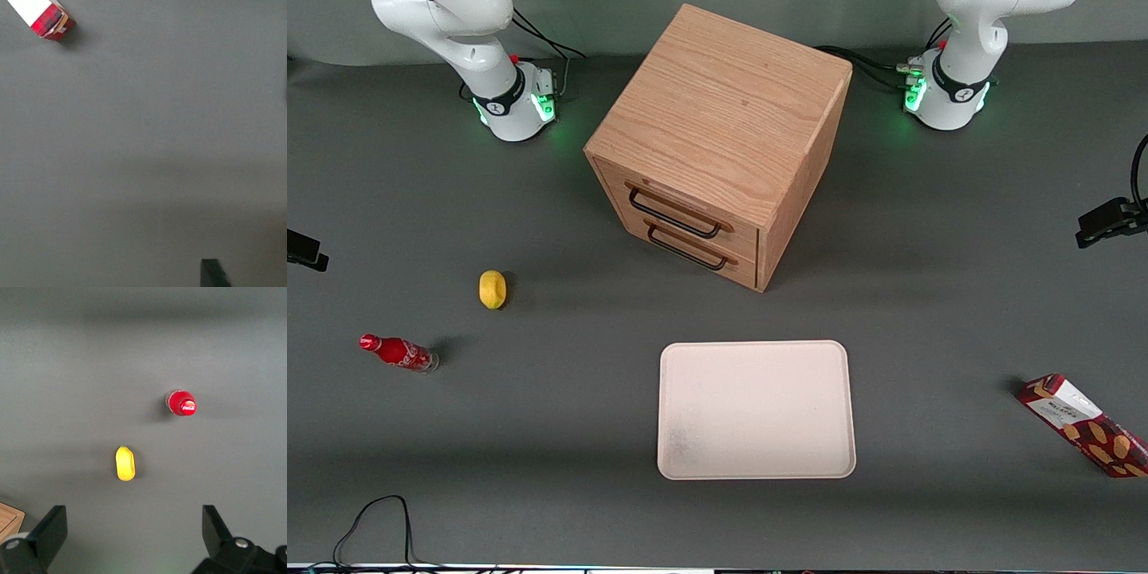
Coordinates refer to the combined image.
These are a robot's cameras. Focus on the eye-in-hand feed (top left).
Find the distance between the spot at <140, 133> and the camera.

~22.3 inches

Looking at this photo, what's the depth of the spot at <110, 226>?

~23.4 inches

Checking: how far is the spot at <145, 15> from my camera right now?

~21.0 inches

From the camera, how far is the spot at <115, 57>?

~21.3 inches

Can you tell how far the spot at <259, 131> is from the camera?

~22.9 inches

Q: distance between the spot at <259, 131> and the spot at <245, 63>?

~4.2 inches

